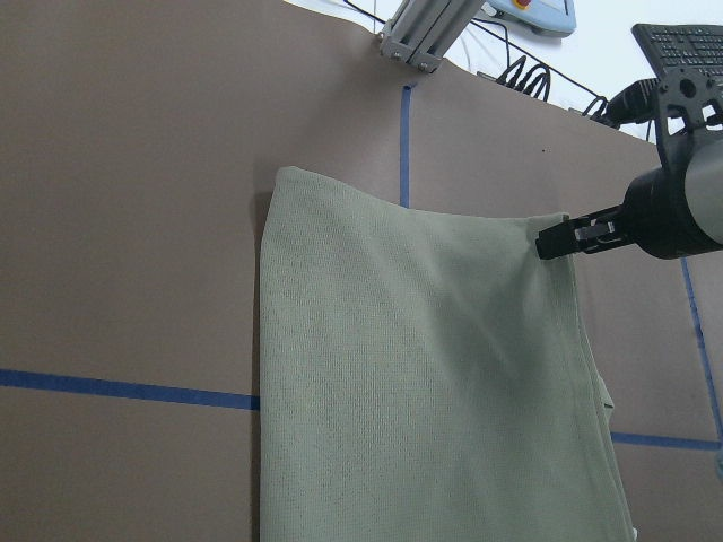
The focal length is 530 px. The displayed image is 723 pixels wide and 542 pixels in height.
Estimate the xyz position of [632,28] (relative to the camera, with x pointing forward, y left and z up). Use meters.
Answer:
(1.034, -0.533, 0.485)

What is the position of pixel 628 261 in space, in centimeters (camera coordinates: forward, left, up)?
(61.8, -31.3, 1.5)

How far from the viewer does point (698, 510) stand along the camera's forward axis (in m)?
0.52

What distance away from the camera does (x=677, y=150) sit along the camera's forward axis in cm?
36.5

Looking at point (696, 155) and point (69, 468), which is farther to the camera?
point (696, 155)

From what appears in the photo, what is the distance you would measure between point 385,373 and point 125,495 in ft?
0.67

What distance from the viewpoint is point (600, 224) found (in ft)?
1.44

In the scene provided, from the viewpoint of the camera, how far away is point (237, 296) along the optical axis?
40.4 centimetres

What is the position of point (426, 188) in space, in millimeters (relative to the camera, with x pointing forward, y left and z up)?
(526, -64, 86)

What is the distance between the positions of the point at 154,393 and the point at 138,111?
8.91 inches

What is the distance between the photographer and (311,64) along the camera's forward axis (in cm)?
51.7

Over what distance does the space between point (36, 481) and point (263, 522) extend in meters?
0.14

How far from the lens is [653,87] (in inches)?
15.15

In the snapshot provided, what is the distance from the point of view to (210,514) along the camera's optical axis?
0.34m

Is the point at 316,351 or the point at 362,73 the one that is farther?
the point at 362,73

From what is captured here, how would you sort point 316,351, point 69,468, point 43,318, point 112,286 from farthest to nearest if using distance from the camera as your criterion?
point 316,351 > point 112,286 > point 43,318 > point 69,468

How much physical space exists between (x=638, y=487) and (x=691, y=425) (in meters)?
0.12

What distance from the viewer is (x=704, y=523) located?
0.52 meters

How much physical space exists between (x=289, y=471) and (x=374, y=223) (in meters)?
0.22

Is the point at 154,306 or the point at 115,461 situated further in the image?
the point at 154,306

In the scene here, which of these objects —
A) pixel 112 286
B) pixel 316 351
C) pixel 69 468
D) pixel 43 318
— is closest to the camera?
pixel 69 468

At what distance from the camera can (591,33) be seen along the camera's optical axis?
3.161 feet

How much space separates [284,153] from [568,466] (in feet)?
1.24
